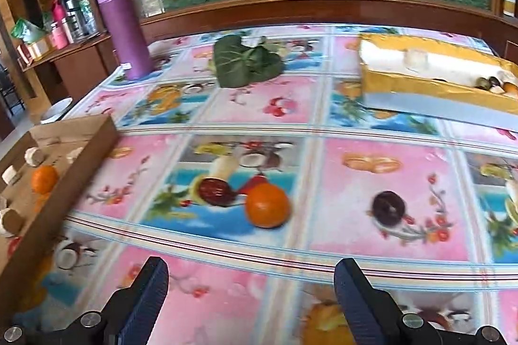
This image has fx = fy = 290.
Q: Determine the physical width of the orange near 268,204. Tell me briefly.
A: The estimated width of the orange near 268,204 is 3.3 centimetres.
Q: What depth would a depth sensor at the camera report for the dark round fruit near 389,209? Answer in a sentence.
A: The image puts the dark round fruit near 389,209 at a depth of 20.5 centimetres.
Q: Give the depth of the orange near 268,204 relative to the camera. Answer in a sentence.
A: The image puts the orange near 268,204 at a depth of 20.4 centimetres.
